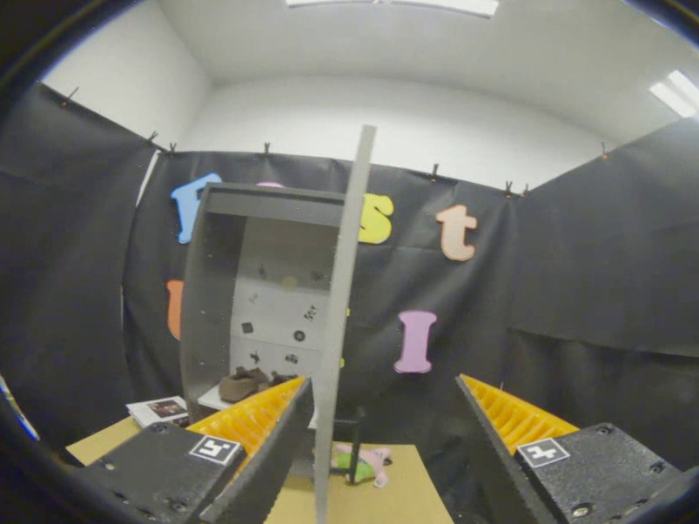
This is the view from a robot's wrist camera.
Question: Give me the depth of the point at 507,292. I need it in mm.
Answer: 1045 mm

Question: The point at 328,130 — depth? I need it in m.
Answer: 1.306 m

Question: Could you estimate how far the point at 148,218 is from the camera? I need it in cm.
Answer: 106.1 cm

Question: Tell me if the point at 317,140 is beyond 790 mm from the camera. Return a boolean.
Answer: true

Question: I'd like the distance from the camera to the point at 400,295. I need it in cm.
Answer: 107.7 cm

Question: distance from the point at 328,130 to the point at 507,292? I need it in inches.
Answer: 49.1 in

